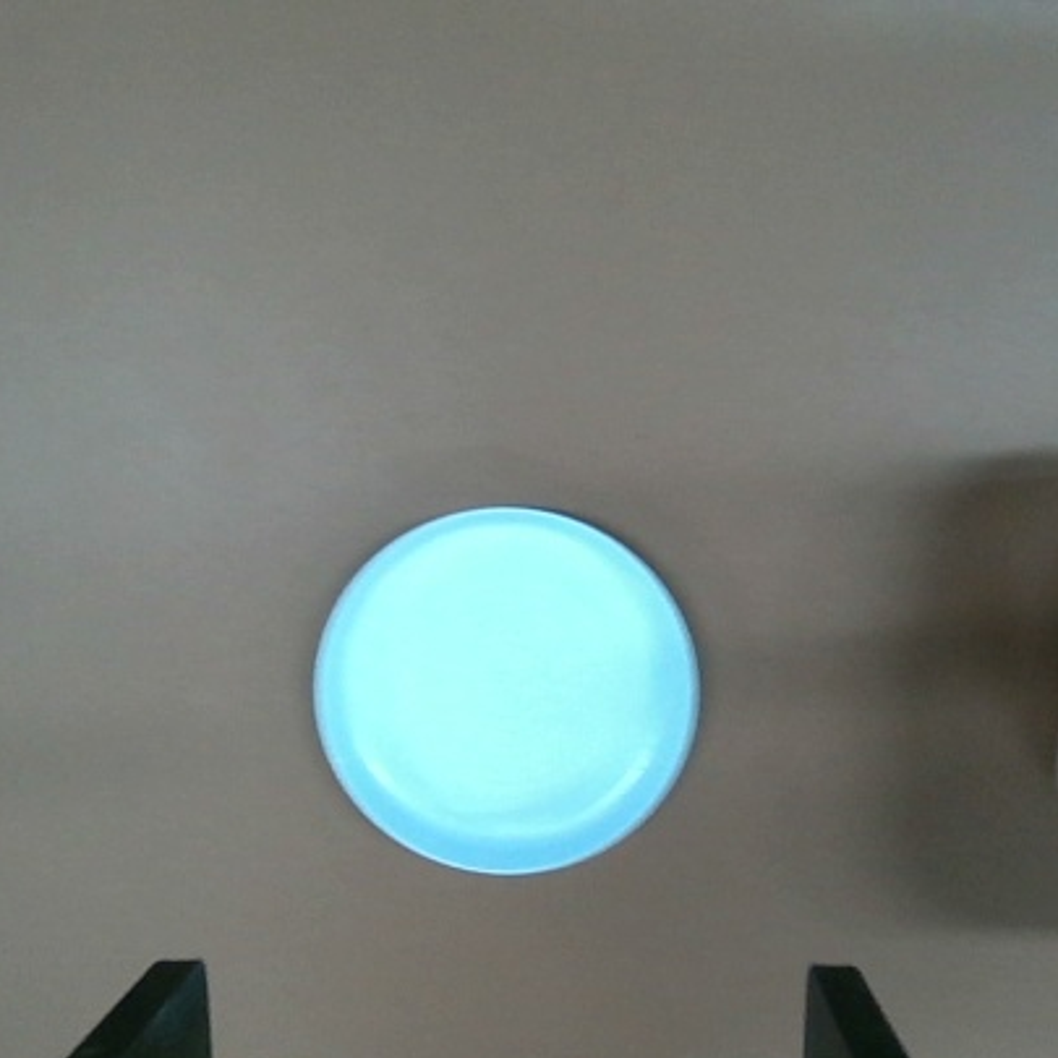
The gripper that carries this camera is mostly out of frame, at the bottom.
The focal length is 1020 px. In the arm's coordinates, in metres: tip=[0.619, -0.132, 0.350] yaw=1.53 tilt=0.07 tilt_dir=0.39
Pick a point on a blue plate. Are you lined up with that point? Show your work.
Blue plate: pixel (502, 688)
Spot straight below the gripper: (530, 660)
Offset right in the picture ~ -0.014 m
Offset up in the picture ~ -0.014 m
Picture right, in the arm's axes = (cos(yaw), sin(yaw)) = (cos(1.53), sin(1.53)) = (0.041, 0.999)
Picture up, in the arm's axes = (-sin(yaw), cos(yaw)) = (-0.999, 0.041)
Move = offset right * picture right + offset up * picture up = -0.014 * (0.041, 0.999) + (-0.014) * (-0.999, 0.041) = (0.013, -0.015) m
Goal = tip + move = (0.619, -0.132) + (0.013, -0.015) = (0.632, -0.147) m
Distance to move = sqrt(0.013**2 + (-0.015)**2) = 0.01985 m
Lined up (within 0.02 m)? 0.01985 < 0.02, so yes
